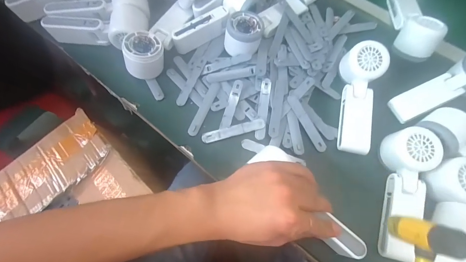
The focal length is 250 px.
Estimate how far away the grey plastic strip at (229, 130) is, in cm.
37.2
